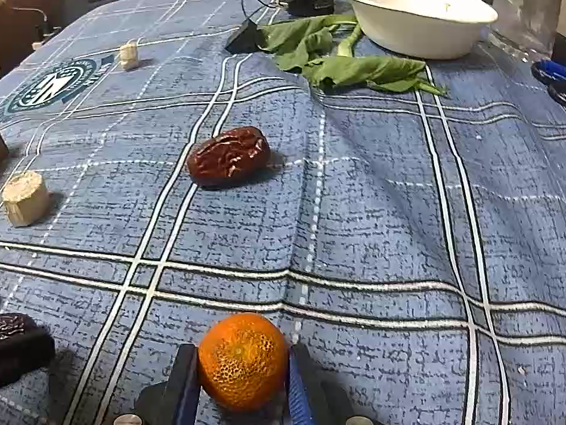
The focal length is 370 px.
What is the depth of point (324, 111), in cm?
20.2
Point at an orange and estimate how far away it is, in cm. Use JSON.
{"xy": [242, 356], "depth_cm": 10.5}
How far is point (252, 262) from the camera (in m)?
0.16
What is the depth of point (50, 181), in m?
0.23
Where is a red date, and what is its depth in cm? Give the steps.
Pixel: (229, 159)
Edge pixels: (191, 176), (266, 141)
Size in pixels = √((266 - 191)² + (176 - 141)²) = 83 px
Actual size ≈ 4.2 cm
Distance from the camera = focal length · actual size / size in pixels = 370 · 4.2 / 83 = 18.7 cm
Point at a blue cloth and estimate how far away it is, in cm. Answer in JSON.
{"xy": [454, 253], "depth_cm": 14.4}
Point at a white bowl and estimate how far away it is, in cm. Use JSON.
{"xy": [411, 16], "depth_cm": 20.5}
